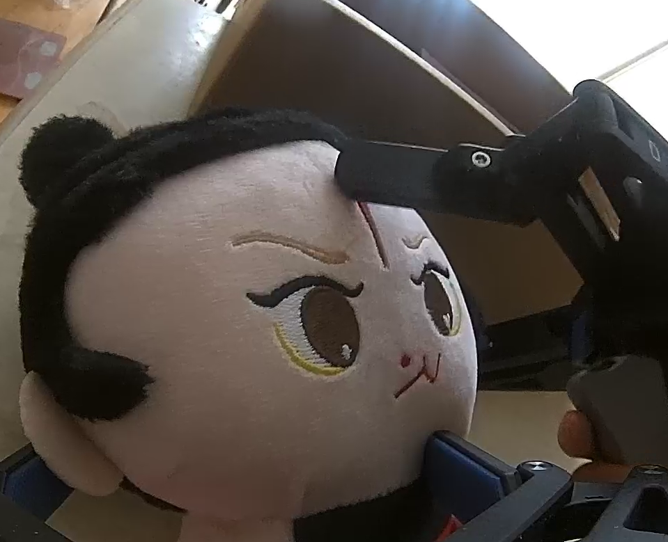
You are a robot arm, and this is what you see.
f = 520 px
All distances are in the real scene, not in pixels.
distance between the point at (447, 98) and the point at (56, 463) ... 225 mm
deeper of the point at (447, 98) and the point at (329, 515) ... The point at (447, 98)
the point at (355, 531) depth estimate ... 118 mm
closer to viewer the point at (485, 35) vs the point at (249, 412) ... The point at (249, 412)
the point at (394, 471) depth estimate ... 124 mm
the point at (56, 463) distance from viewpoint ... 104 mm
